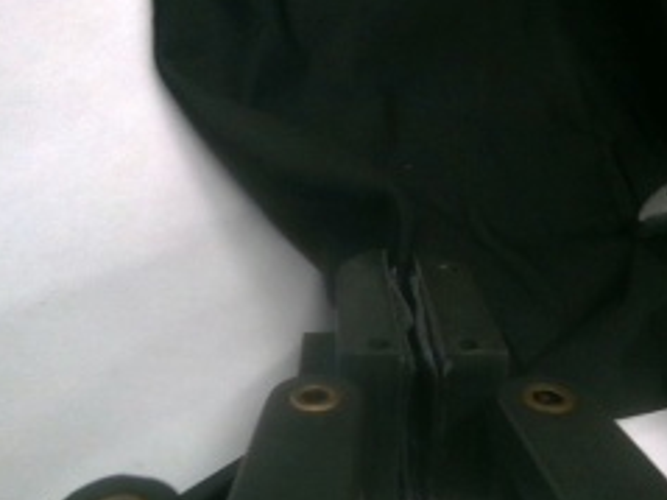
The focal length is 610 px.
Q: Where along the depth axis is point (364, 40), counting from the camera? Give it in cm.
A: 16.3 cm
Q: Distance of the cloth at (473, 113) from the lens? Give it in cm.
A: 17.7 cm
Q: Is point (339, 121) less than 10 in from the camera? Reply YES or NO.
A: YES
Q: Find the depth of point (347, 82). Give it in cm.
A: 15.4 cm
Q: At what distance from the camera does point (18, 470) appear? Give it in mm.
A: 101 mm
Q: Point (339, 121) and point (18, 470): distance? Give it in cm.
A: 9.8 cm
